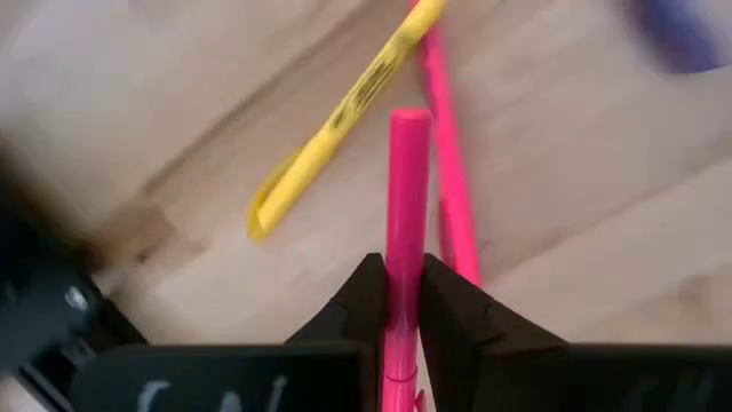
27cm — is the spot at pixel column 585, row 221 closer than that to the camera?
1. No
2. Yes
2
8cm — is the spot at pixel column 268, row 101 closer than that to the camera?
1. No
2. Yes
1
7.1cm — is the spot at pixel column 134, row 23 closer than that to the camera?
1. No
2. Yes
1
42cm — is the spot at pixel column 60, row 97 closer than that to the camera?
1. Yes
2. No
1
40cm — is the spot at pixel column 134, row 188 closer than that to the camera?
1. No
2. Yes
2
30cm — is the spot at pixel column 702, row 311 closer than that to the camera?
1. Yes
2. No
1
